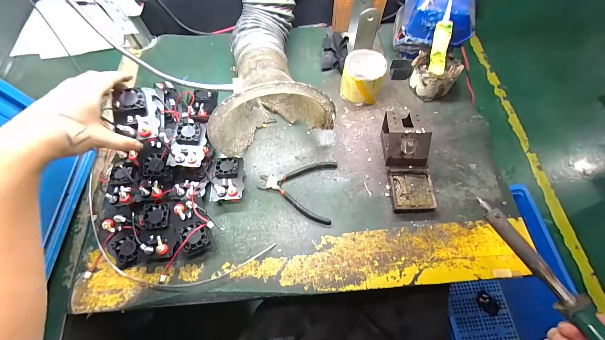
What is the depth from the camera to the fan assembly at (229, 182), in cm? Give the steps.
Opposite edges: (226, 157), (226, 200)
Actual size parallel to the image plane ≈ 7.9 cm
Size in the image = 200 - 157 = 43 px
Focal length ≈ 260 px
Depth = focal length · actual size / size in the image = 260 · 7.9 / 43 = 47.8 cm
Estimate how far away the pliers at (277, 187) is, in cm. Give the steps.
Opposite edges: (260, 176), (331, 223)
Actual size parallel to the image plane ≈ 15.6 cm
Size in the image = √((331 - 260)² + (223 - 176)²) = 85 px
Depth = focal length · actual size / size in the image = 260 · 15.6 / 85 = 47.7 cm
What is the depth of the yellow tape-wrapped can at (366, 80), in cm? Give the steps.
Opposite edges: (363, 48), (363, 105)
Actual size parallel to the image plane ≈ 11.5 cm
Size in the image = 105 - 48 = 57 px
Depth = focal length · actual size / size in the image = 260 · 11.5 / 57 = 52.5 cm
